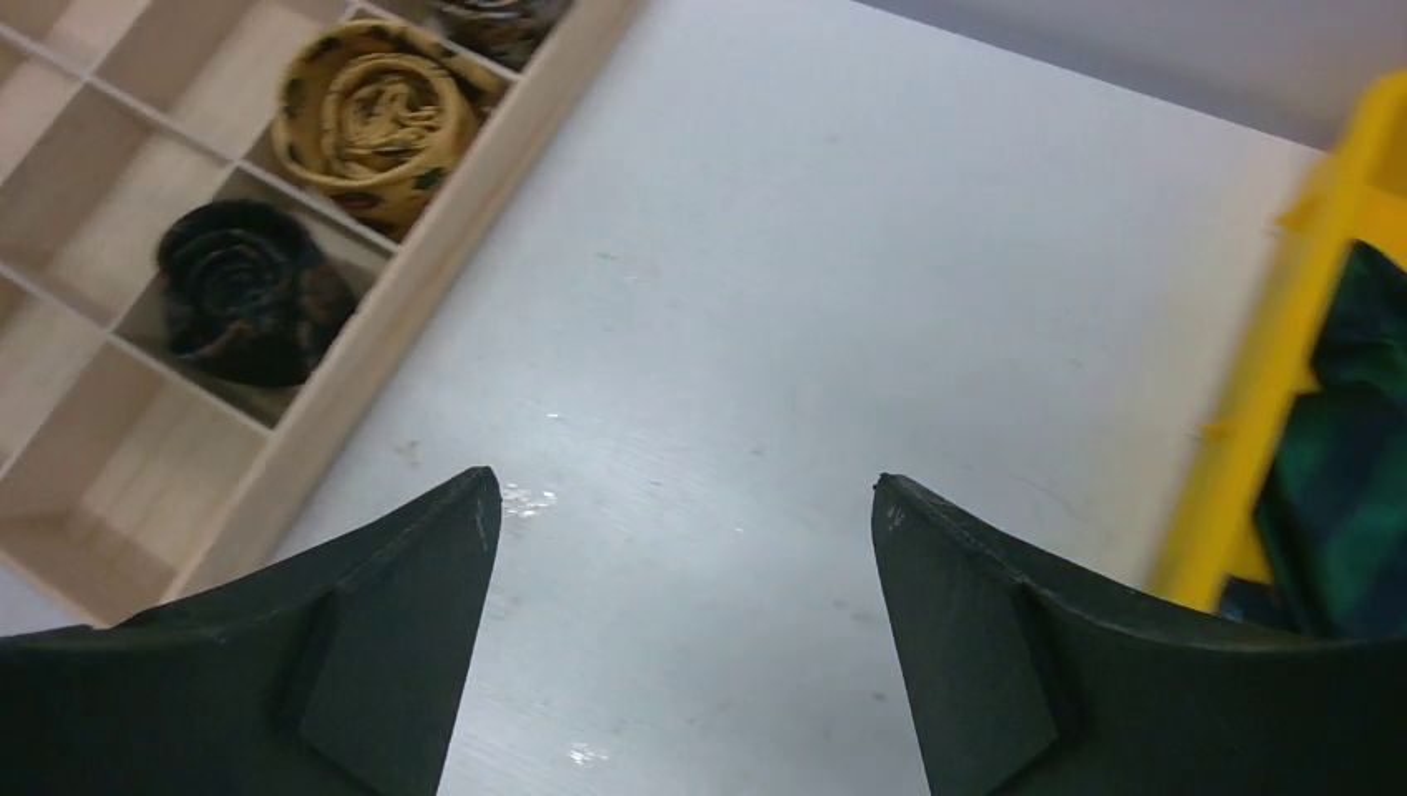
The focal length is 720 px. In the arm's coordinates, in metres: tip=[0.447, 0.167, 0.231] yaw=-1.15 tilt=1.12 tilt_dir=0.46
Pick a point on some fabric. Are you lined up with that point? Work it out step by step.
Fabric: at (261, 302)
Where the gripper would land, going straight down: (720, 540)
Gap right in the picture ≈ -0.213 m
Gap up in the picture ≈ 0.105 m
Picture right, in the arm's axes = (cos(yaw), sin(yaw)) = (cos(-1.15), sin(-1.15)) = (0.408, -0.913)
Picture up, in the arm's axes = (-sin(yaw), cos(yaw)) = (0.913, 0.408)
Move = gap right × picture right + gap up × picture up = -0.213 × (0.408, -0.913) + 0.105 × (0.913, 0.408) = (0.009, 0.237) m
Goal = tip + move = (0.447, 0.167) + (0.009, 0.237) = (0.456, 0.404) m
Distance to move = √(0.009² + 0.237²) = 0.237 m
Lined up (within 0.02 m)? 0.237 ≥ 0.02, so no
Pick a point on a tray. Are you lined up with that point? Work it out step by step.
Tray: at (163, 463)
Where the gripper would land, going straight down: (720, 540)
Gap right in the picture ≈ -0.304 m
Gap up in the picture ≈ 0.040 m
Picture right, in the arm's axes = (cos(yaw), sin(yaw)) = (cos(-1.15), sin(-1.15)) = (0.408, -0.913)
Picture up, in the arm's axes = (-sin(yaw), cos(yaw)) = (0.913, 0.408)
Move = gap right × picture right + gap up × picture up = -0.304 × (0.408, -0.913) + 0.040 × (0.913, 0.408) = (-0.088, 0.294) m
Goal = tip + move = (0.447, 0.167) + (-0.088, 0.294) = (0.359, 0.461) m
Distance to move = √((-0.088)² + 0.294²) = 0.307 m
Lined up (within 0.02 m)? 0.307 ≥ 0.02, so no
